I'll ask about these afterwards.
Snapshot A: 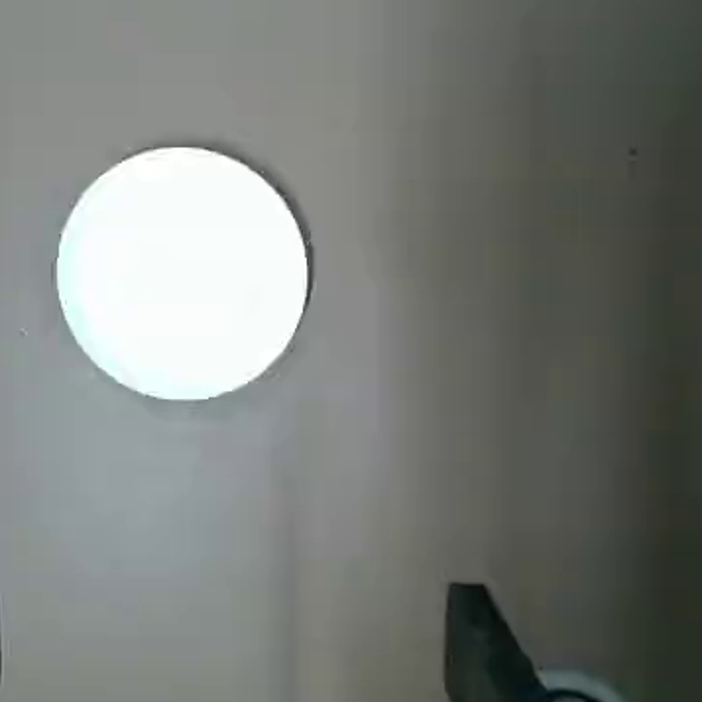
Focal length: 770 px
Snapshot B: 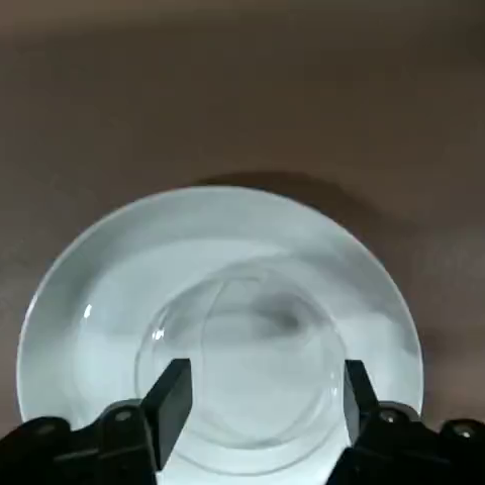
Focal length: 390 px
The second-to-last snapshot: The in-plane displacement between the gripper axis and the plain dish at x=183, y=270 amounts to 6.1cm left and 5.5cm up.
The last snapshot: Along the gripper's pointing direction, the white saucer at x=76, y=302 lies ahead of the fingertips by 2.9cm.
